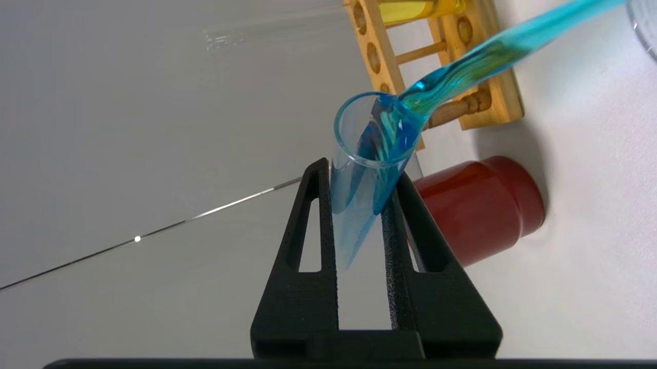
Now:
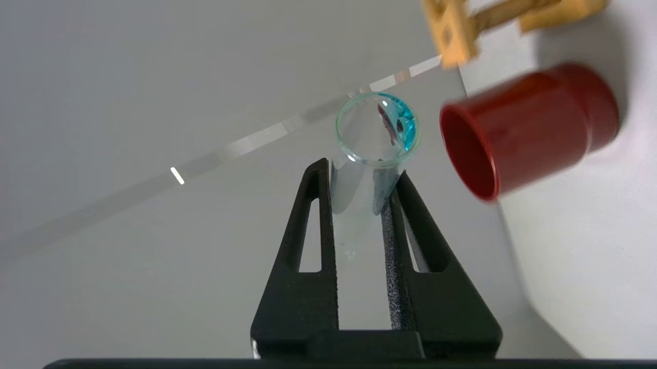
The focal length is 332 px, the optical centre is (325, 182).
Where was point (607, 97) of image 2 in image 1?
[532, 188]
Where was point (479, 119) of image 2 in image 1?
[430, 199]
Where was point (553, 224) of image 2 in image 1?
[500, 300]
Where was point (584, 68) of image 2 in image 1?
[513, 163]
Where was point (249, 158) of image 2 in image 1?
[211, 222]
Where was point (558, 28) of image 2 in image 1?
[491, 128]
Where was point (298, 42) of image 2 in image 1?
[270, 117]
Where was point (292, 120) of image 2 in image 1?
[258, 188]
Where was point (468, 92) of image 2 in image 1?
[424, 176]
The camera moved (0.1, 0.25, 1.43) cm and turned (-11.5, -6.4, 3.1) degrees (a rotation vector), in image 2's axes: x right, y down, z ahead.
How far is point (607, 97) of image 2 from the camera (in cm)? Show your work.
Match in image 1: (532, 188)
Lens distortion: small
With the camera's turn undone = (532, 188) rotated by (11.5, 6.4, -3.1) degrees = (591, 105)
Parallax in x = 591 − 607 = -16 px
Pixels from centre = 591 − 325 = 266 px
Depth = (focal length × move right − pixels from centre × move ahead) / parallax = (332 × 0.1 − 266 × 1.43) / (-16) = (33.2 − 380.38) / (-16) = -347.18 / (-16) = 21.7 cm
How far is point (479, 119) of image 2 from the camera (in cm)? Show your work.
Match in image 1: (430, 199)
Lens distortion: small
With the camera's turn undone = (430, 199) rotated by (11.5, 6.4, -3.1) degrees = (473, 124)
Parallax in x = 473 − 479 = -6 px, too small to triangulate
Depth ≈ 21.7 cm
